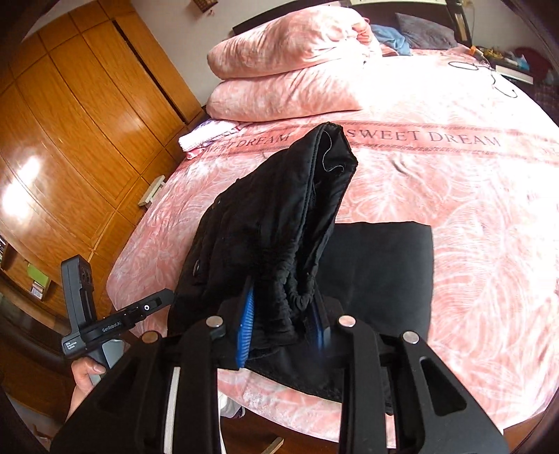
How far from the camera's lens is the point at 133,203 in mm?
1502

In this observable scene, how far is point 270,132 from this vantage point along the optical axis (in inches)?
25.51

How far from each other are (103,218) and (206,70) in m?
1.795

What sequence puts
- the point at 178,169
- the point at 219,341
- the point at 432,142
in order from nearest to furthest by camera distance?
the point at 219,341 → the point at 432,142 → the point at 178,169

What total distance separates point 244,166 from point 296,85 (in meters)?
0.311

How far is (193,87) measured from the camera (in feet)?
6.244

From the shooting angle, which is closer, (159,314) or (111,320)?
(111,320)

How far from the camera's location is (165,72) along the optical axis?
1551mm

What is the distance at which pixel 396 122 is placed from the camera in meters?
0.445

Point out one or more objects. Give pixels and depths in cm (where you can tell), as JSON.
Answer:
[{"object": "pants", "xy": [265, 224]}, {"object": "wooden wardrobe", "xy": [69, 140]}, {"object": "folded pink-white cloth", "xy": [205, 136], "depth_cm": 79.5}]

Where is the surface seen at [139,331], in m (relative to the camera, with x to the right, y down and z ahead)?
(-0.335, 0.243, 0.386)

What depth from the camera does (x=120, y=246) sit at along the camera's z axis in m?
1.395

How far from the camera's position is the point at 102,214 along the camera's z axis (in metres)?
1.257

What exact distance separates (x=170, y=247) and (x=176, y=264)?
7.1 cm

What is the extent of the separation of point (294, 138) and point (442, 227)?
44.6 centimetres

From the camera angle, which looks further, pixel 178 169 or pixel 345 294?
pixel 178 169

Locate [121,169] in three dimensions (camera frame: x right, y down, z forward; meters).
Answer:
(-1.334, -0.504, 1.375)

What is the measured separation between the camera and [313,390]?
7.21 inches
